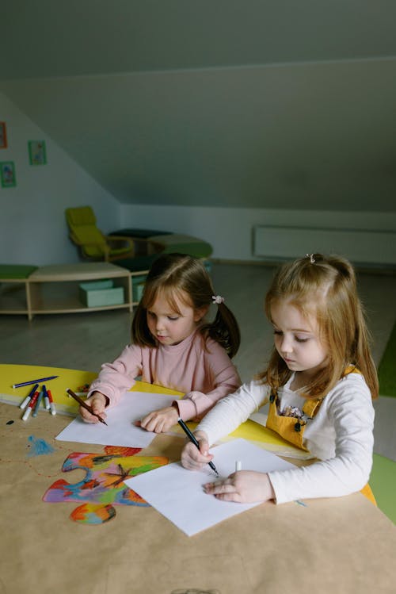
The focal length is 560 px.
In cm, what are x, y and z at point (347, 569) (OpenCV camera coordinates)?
(23, 43, 87)

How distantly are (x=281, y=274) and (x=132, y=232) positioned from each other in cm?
614

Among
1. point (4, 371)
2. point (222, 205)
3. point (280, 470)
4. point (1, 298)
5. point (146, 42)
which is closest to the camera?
point (280, 470)

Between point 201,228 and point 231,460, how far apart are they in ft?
21.0

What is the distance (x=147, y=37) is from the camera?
4.54 m

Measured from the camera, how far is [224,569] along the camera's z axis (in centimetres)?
87

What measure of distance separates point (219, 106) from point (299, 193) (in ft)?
5.22

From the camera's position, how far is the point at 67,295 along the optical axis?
5.56 meters

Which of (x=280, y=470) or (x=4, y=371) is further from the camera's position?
(x=4, y=371)

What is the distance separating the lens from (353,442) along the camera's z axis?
114 centimetres

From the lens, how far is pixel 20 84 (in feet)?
19.3

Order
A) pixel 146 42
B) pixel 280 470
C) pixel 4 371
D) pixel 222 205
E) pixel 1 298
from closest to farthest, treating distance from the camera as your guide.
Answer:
pixel 280 470 < pixel 4 371 < pixel 146 42 < pixel 1 298 < pixel 222 205

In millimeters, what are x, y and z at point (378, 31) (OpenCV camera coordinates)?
(1303, -1911, 3998)

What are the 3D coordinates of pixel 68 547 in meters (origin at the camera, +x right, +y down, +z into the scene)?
(-0.22, 0.42, 0.93)

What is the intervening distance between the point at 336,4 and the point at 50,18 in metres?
2.27

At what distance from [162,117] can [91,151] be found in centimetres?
131

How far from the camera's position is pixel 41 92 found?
233 inches

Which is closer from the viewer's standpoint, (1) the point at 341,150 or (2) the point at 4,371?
(2) the point at 4,371

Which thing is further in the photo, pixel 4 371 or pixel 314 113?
pixel 314 113

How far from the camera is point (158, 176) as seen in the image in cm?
704

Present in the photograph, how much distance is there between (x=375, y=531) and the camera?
96 centimetres

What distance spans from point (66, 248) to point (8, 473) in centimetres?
608

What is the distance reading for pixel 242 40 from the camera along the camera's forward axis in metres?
4.38
